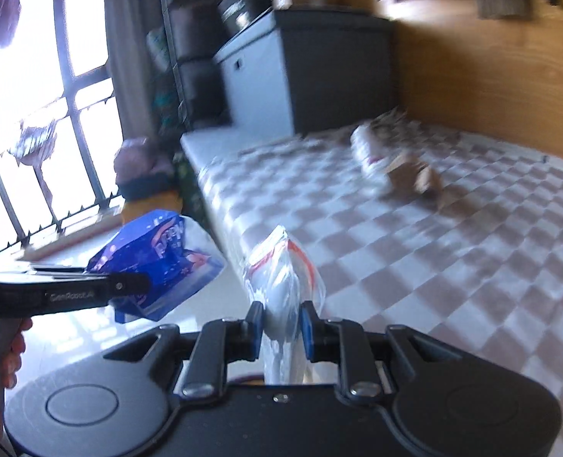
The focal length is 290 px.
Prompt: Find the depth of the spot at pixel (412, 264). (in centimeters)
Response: Close to 25.6 cm.

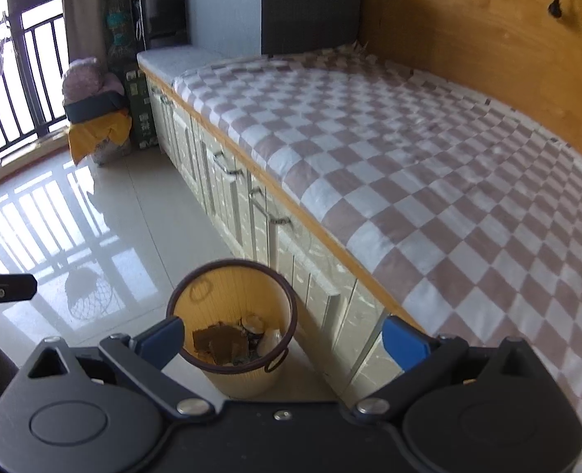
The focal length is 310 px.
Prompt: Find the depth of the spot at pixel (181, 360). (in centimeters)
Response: Close to 72.1 cm.

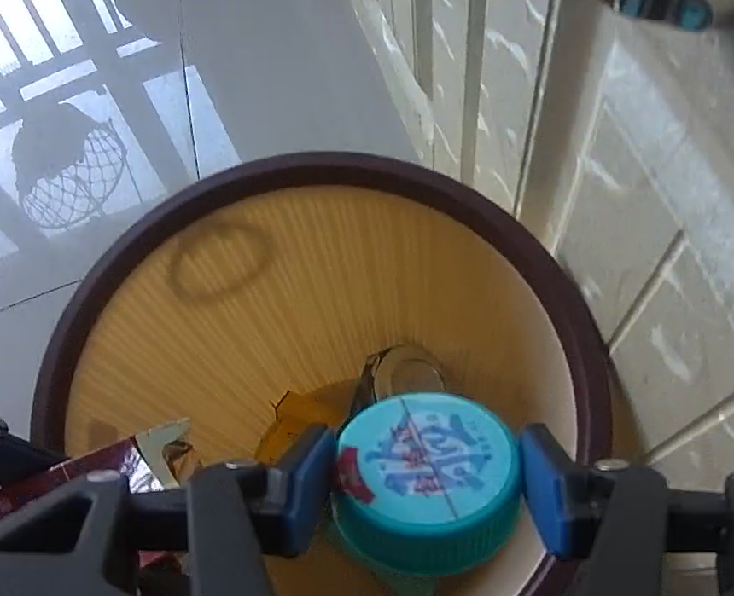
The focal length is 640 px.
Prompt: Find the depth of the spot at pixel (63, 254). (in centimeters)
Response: Close to 61.0 cm.

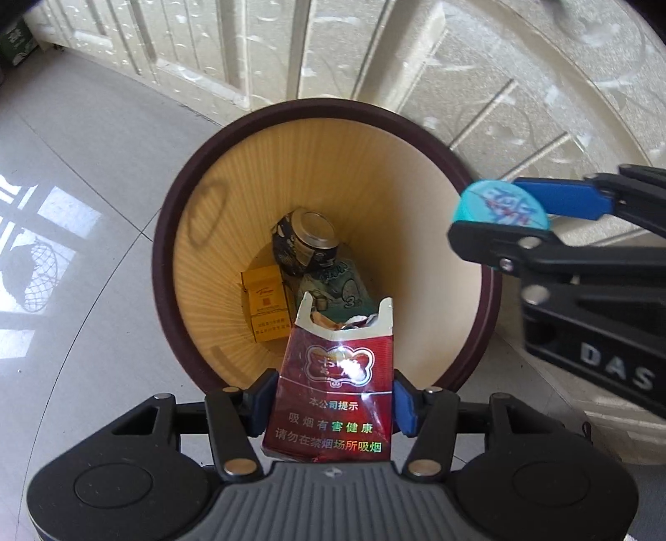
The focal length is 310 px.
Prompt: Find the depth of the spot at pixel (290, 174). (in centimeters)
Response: Close to 29.8 cm.

